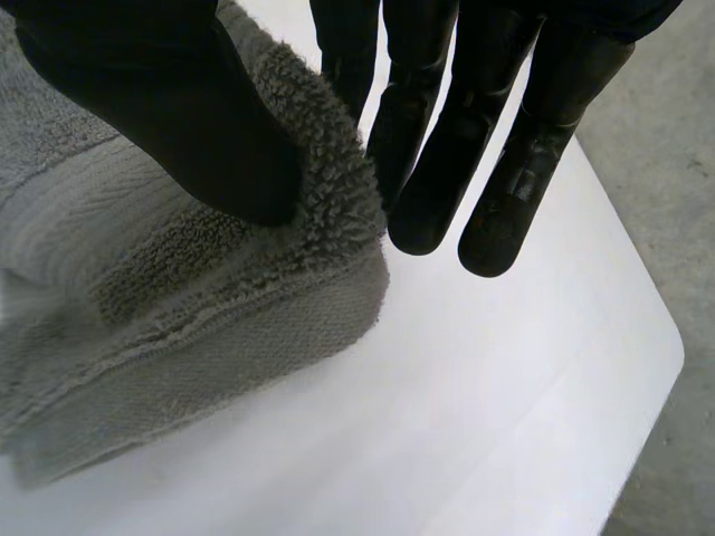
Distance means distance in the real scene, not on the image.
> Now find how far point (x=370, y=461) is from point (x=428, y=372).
8.0 centimetres
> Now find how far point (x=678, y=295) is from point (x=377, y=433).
54.7 centimetres
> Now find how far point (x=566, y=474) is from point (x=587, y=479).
3.2 centimetres
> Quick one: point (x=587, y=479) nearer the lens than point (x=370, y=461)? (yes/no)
No
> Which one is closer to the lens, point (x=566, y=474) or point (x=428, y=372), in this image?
Point (x=428, y=372)
